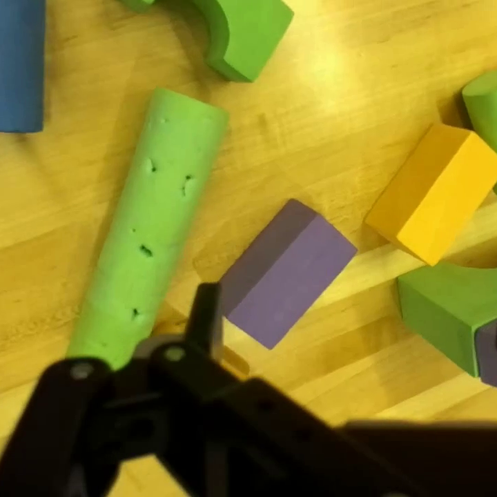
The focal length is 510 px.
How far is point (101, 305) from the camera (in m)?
0.246
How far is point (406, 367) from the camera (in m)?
0.373
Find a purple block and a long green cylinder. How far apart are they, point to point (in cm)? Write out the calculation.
Purple block: pixel (298, 254), depth ≈ 26.7 cm
Long green cylinder: pixel (184, 126), depth ≈ 22.8 cm
Offset across the image ≈ 7.9 cm
Depth offset = 26.7 - 22.8 = 3.9 cm
Total distance = √(offset across the image² + depth offset²) = √(7.9² + 3.9²) = 8.8 cm
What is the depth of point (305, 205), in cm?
30.3
